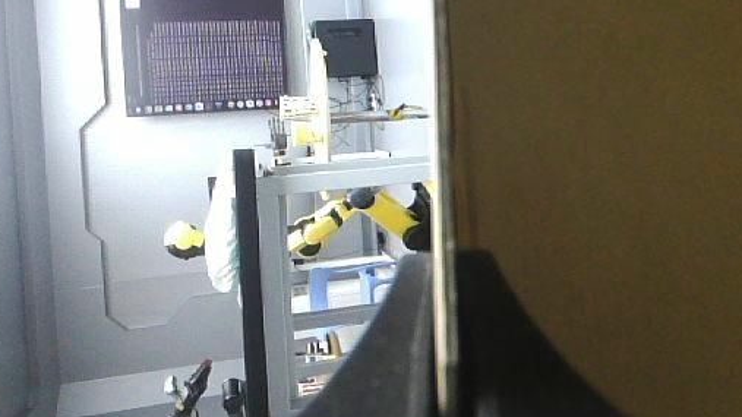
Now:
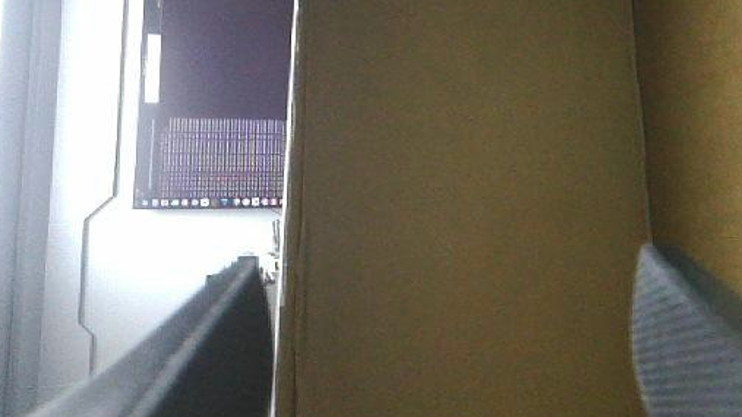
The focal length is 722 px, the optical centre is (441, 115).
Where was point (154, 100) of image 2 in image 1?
[135, 5]
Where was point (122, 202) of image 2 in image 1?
[115, 110]
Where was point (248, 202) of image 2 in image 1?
[242, 104]
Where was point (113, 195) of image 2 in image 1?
[106, 103]
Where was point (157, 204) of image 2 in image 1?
[151, 110]
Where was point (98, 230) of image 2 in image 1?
[95, 139]
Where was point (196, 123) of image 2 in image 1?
[181, 27]
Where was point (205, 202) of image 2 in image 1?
[199, 106]
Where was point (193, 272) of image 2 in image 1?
[195, 176]
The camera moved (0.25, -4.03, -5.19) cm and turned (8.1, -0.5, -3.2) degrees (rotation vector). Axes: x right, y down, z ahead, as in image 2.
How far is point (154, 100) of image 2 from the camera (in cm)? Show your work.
Match in image 1: (135, 5)
Lens distortion: small
With the camera's turn undone = (135, 5) rotated by (-8.1, 0.5, 3.2) degrees = (150, 92)
Parallax in y = 92 - 100 = -8 px, too small to triangulate
Depth by eye: about 394.6 cm
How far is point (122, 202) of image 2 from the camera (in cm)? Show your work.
Match in image 1: (115, 110)
Lens distortion: small
With the camera's turn undone = (115, 110) rotated by (-8.1, 0.5, 3.2) degrees = (118, 194)
Parallax in y = 194 - 202 = -8 px, too small to triangulate
Depth by eye: about 384.3 cm
